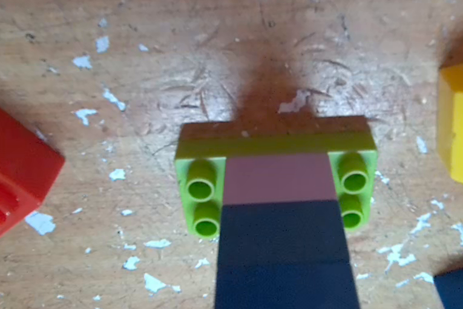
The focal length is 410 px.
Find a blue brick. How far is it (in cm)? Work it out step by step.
Pixel: (295, 232)
Endpoints: (220, 233), (344, 232)
Size in the image = √((344 - 220)² + (233 - 232)²) = 124 px
True size ≈ 3.1 cm
Depth = focal length × true size / size in the image = 410 × 3.1 / 124 = 10.2 cm
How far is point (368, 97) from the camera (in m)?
0.126
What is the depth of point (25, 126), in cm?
12.4
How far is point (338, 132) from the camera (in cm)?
13.2
